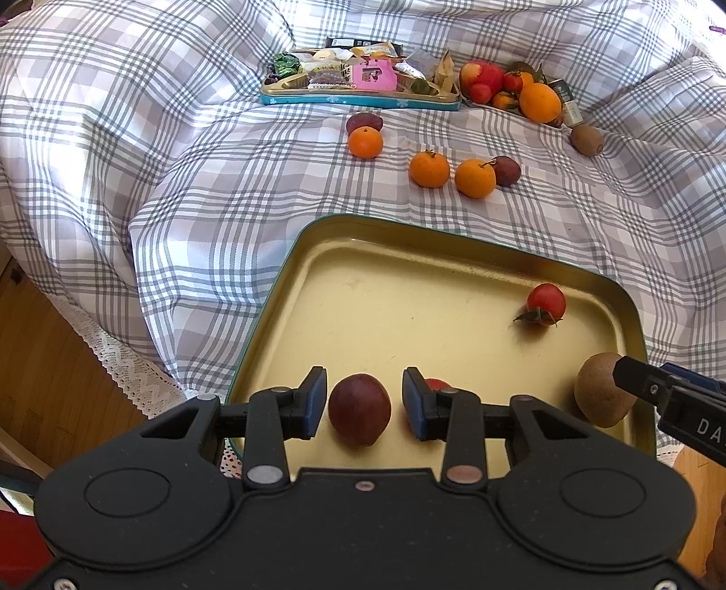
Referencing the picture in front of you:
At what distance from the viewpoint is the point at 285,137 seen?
377 millimetres

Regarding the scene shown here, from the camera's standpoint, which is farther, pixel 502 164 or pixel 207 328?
pixel 502 164

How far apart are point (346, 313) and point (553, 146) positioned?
434mm

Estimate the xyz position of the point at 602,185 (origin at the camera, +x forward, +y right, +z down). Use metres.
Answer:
(0.388, 0.347, -0.162)

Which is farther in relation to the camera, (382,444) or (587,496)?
(382,444)

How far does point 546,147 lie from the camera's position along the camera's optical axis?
421 millimetres

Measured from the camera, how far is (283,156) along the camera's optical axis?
356mm

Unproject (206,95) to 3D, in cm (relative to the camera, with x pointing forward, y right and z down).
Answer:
(38.5, -22.9, -28.9)

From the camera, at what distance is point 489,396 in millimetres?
230

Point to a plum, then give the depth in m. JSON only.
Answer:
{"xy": [360, 409], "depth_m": 0.186}

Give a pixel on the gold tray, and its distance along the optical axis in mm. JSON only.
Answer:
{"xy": [407, 290], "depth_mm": 271}

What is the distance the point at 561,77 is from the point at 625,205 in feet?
1.025

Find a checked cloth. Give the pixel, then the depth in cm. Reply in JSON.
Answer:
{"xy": [190, 190], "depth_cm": 31.3}

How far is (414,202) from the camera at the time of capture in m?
0.326

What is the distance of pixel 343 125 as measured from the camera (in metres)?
0.394

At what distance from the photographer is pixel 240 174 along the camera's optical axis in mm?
337

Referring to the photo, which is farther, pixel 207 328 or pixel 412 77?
pixel 412 77

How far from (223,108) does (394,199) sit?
0.305 metres

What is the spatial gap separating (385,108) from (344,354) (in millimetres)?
365

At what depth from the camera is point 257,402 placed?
9.2 centimetres
